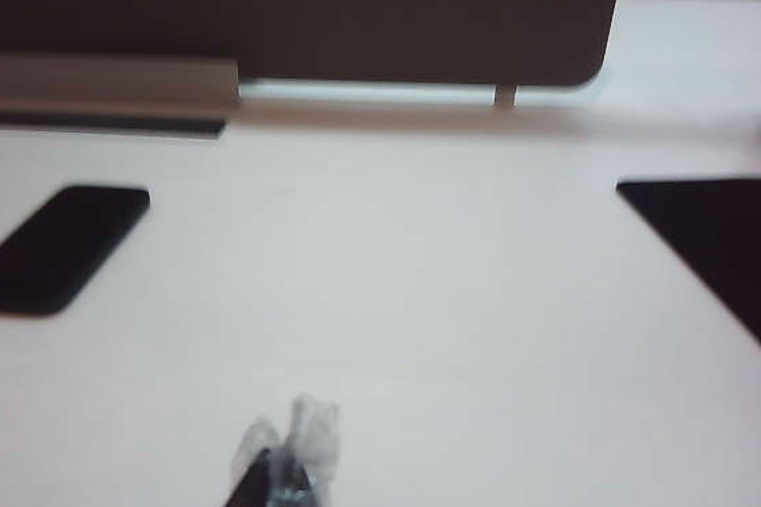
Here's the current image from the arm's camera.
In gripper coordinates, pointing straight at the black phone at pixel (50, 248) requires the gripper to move down.
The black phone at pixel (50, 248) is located 411mm from the end effector's fingertips.
